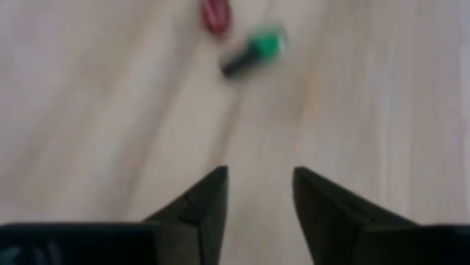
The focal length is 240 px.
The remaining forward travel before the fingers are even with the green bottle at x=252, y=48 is 3.8 inches.
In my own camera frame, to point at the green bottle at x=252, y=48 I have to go up.
